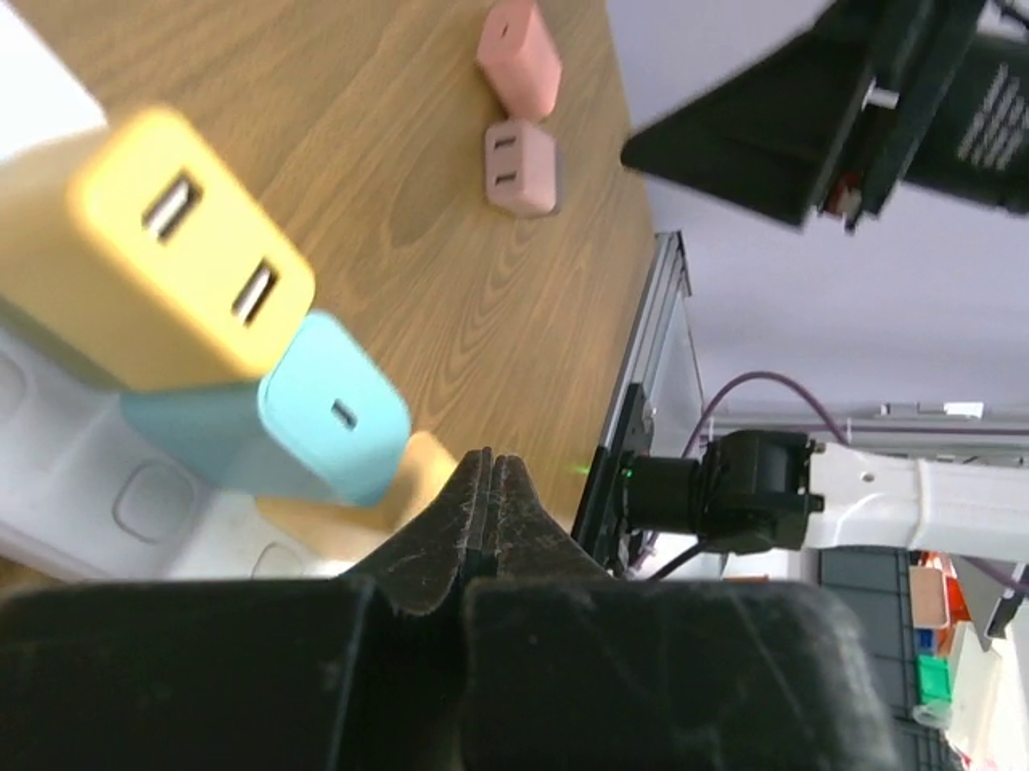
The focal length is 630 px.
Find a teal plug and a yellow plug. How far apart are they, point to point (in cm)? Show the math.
Teal plug: at (314, 410), depth ≈ 12.0 cm
Yellow plug: at (185, 259), depth ≈ 9.2 cm
Gap across the image ≈ 2.5 cm
Depth gap = 12.0 − 9.2 = 2.8 cm
Straight-line distance = √(gap across the image² + depth gap²) = √(2.5² + 2.8²) = 3.8 cm
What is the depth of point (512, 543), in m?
0.09
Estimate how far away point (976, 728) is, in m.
1.86
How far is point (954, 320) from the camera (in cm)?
67.2
